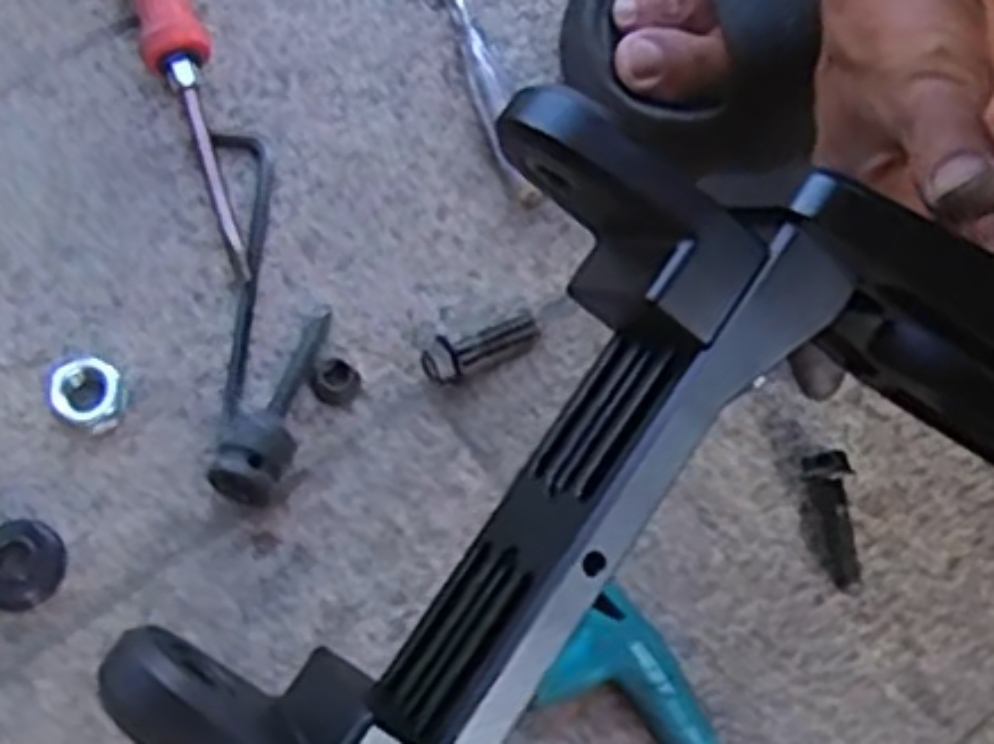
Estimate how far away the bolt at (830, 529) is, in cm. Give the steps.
Edge pixels: (828, 448), (841, 592)
Real size ~ 5.2 cm
Apparent size = sqrt((841 - 828)**2 + (592 - 448)**2) = 145 px
Focal length ~ 1280 px
Distance from the camera = focal length * real size / apparent size = 1280 * 5.2 / 145 = 45.9 cm
